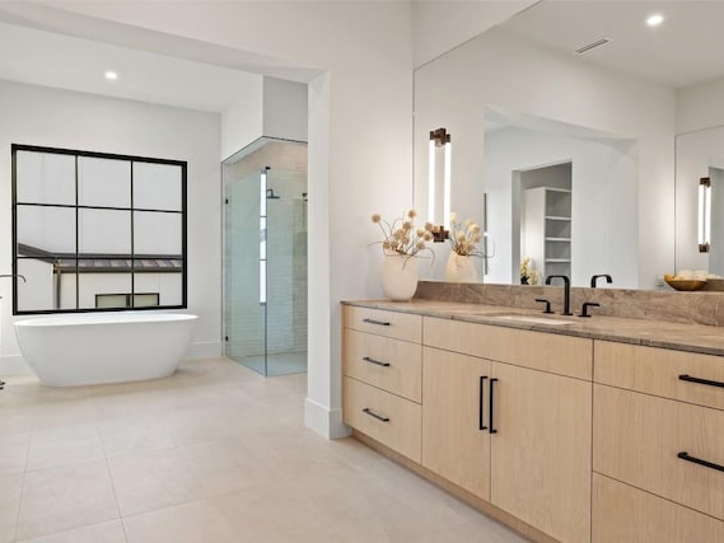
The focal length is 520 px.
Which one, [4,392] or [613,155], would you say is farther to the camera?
[4,392]

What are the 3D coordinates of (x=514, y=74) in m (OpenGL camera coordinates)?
(0.82, 1.06, -2.84)

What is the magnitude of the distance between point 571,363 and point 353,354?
1.51 meters

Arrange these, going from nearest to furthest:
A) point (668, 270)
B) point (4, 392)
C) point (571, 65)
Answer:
point (668, 270) → point (571, 65) → point (4, 392)

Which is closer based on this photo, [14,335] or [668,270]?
[668,270]

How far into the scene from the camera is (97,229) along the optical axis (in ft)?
19.1

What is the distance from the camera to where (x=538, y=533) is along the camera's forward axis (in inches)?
76.7

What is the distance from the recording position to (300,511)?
7.20 ft

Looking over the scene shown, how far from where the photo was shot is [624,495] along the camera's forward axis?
1.59 meters

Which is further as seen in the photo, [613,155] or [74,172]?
[74,172]

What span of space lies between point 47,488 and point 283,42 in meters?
2.59

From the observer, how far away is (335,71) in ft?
10.4

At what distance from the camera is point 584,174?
2.52 meters

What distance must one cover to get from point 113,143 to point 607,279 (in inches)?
189

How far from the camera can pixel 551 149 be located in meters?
2.65

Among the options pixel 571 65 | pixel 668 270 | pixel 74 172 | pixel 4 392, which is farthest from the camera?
pixel 74 172

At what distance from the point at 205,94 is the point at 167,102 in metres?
0.51

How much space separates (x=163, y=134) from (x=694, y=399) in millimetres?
5350

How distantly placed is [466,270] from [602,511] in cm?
167

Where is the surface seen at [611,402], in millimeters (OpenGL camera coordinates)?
(763, -402, -1621)

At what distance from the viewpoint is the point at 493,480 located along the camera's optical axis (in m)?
2.06

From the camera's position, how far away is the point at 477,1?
2.96 m

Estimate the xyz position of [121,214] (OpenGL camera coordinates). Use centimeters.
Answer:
(-267, 64, -573)
